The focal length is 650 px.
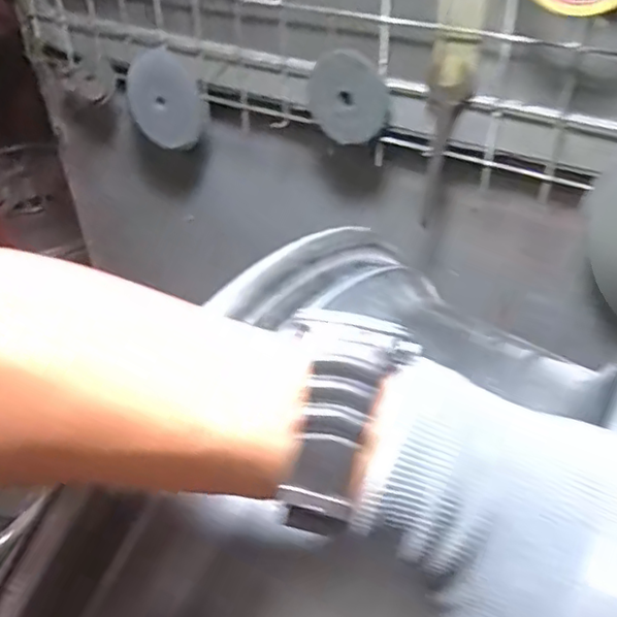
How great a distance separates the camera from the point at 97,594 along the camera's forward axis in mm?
282

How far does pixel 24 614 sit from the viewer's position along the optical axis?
10.93 inches

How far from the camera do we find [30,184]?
170.7 cm

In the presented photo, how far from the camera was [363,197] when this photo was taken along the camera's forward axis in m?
0.741

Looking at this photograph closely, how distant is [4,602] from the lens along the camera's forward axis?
27.6cm

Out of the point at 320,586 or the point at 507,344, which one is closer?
the point at 320,586

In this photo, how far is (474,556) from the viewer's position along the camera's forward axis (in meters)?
0.195

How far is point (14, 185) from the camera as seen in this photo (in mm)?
1683

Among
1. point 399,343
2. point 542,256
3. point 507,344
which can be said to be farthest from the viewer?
point 542,256

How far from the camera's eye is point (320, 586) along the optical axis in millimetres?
280

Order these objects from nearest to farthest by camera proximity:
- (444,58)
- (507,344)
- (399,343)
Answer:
(399,343) < (507,344) < (444,58)

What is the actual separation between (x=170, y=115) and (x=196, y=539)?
0.561 metres

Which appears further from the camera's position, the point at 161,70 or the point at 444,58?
the point at 161,70

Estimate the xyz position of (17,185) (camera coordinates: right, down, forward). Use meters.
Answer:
(-0.753, -0.319, 1.684)

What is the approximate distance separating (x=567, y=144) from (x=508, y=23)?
0.366ft

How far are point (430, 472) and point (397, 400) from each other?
0.079 ft

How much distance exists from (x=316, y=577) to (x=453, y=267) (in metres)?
0.502

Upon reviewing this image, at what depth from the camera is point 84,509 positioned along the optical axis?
11.31 inches

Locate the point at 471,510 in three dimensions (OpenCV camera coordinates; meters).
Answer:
(0.049, 0.061, 0.195)

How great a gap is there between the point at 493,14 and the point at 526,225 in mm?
217

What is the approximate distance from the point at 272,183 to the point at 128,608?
1.953ft

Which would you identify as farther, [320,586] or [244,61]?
[244,61]

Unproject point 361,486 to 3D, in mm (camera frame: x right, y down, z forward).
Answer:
(16, 54, 198)
